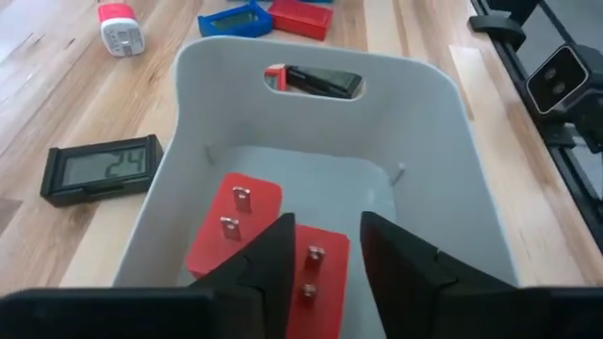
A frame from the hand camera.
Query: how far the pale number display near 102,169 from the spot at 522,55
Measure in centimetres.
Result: About 41.2 cm, straight-line.
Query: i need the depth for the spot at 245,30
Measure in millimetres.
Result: Maybe 290 mm.
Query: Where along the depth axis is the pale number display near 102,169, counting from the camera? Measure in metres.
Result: 0.188 m.
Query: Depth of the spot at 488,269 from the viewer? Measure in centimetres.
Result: It's 11.4 cm away.
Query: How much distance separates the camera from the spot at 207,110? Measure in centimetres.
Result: About 17.8 cm.
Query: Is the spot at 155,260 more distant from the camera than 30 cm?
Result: No.
